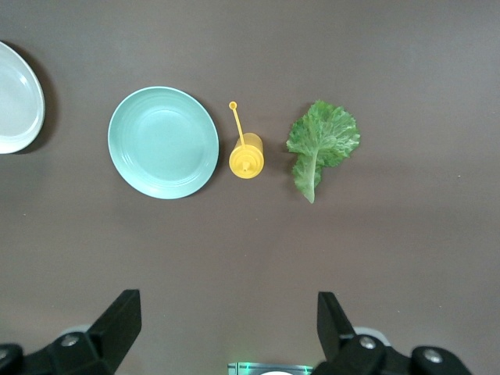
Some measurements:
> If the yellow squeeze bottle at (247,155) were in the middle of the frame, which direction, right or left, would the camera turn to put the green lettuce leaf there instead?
right
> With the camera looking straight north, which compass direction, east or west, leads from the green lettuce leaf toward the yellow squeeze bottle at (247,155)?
west
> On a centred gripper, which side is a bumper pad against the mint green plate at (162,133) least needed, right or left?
right
